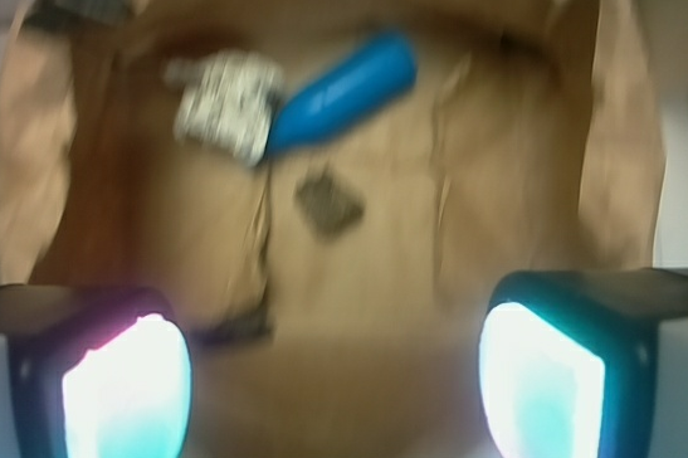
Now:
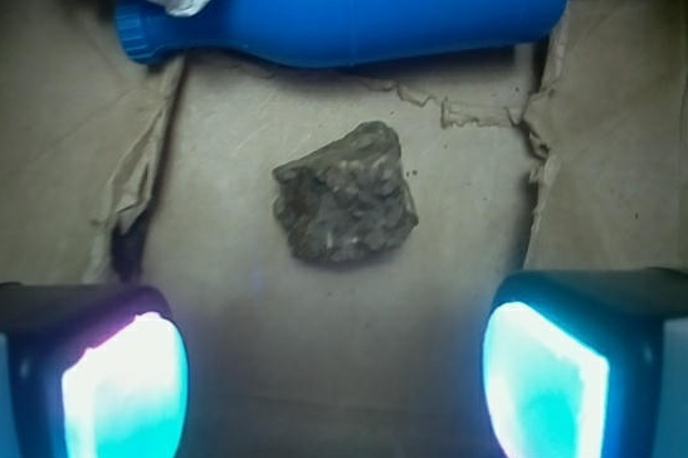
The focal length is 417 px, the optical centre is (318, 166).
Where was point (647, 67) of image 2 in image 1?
[493, 119]
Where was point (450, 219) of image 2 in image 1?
[397, 214]
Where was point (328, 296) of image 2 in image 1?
[342, 260]
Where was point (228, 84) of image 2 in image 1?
[278, 164]
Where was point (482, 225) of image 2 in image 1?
[414, 215]
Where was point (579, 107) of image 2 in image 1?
[455, 148]
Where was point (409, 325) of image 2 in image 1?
[384, 269]
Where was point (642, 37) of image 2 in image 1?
[488, 104]
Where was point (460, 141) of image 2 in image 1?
[397, 174]
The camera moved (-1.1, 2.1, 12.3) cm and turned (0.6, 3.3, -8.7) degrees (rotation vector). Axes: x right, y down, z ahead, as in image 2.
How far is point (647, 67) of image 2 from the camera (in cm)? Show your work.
Same point in image 1: (493, 119)
Lens distortion: too large to triangulate
Depth by eye ≈ 12.0 cm
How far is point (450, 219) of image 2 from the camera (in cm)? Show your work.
Same point in image 1: (397, 214)
Lens distortion: small
Without the rotation = (397, 214) rotated by (-0.6, -3.3, 8.7) degrees = (364, 227)
Shift in x = 364 - 450 = -86 px
Pixels from centre = 364 - 318 = 46 px
Depth = (focal length * move right - pixels from centre * move ahead) / shift = (417 * (-1.1) - 46 * 12.3) / (-86) = (-458.7 - 565.8) / (-86) = -1024.5 / (-86) = 11.9 cm
